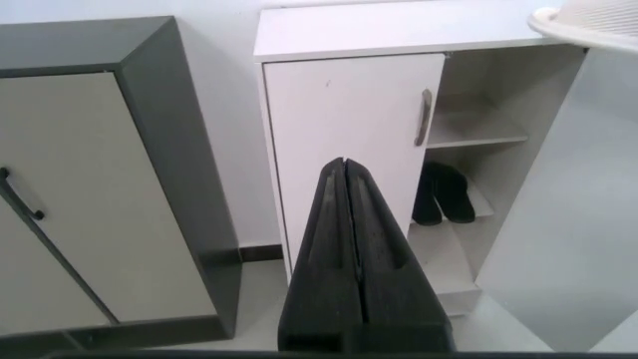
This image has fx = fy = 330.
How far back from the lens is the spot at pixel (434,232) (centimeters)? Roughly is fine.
That's 95 cm.
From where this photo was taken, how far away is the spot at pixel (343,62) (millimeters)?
430 mm from the camera.
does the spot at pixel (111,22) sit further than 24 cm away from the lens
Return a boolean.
True
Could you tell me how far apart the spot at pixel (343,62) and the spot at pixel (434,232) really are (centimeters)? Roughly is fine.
approx 68 cm
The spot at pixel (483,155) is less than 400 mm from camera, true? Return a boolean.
False
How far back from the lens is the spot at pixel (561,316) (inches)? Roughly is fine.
The depth is 26 in.
